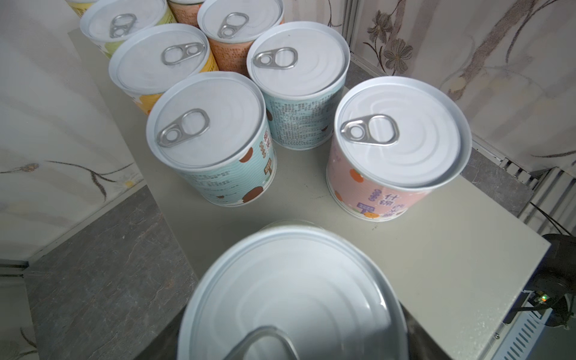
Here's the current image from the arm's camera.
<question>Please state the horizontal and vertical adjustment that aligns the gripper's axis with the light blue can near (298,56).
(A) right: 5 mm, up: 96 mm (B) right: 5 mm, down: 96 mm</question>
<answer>A</answer>
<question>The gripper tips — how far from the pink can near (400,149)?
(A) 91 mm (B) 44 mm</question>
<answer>A</answer>
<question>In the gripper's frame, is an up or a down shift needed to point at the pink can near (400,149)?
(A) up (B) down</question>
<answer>A</answer>
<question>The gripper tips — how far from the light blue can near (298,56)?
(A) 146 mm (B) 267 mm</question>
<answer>A</answer>
